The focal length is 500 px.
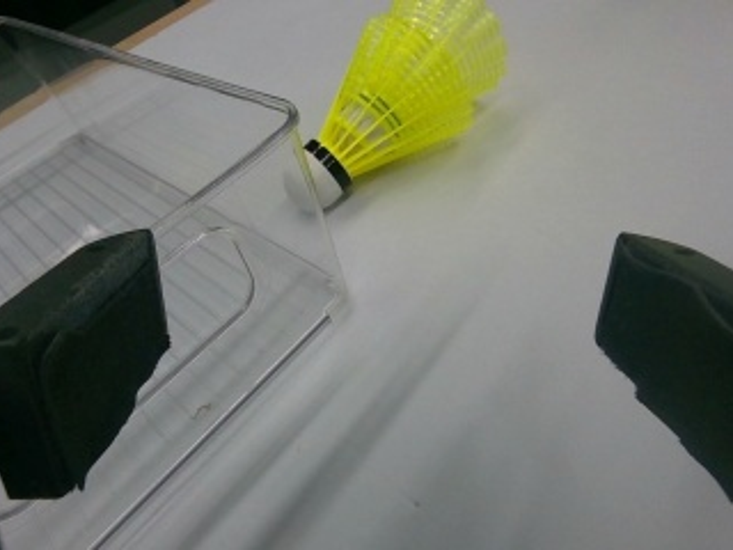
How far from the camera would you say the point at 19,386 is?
0.199 feet

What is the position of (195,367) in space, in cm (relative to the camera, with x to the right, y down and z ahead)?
(-6.2, 3.4, 17.8)

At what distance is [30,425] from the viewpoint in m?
0.063

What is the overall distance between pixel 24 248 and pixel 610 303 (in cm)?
27.3

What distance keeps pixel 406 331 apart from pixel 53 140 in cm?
29.7

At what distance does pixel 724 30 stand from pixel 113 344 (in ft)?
1.043

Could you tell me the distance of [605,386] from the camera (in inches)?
5.79

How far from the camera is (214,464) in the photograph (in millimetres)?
152

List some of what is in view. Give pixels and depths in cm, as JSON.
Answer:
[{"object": "shuttlecock", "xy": [413, 85], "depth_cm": 21.1}]

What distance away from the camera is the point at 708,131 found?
21.0 centimetres

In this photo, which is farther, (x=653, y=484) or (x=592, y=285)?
(x=592, y=285)

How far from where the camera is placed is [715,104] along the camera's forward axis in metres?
0.221

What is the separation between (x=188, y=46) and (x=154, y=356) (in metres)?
0.380

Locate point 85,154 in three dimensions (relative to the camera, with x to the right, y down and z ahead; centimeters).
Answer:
(-17.6, -7.5, 30.2)

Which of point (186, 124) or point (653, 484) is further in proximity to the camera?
point (186, 124)

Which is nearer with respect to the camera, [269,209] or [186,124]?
[269,209]

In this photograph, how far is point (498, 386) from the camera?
0.153m

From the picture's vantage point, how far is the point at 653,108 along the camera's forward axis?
0.747ft
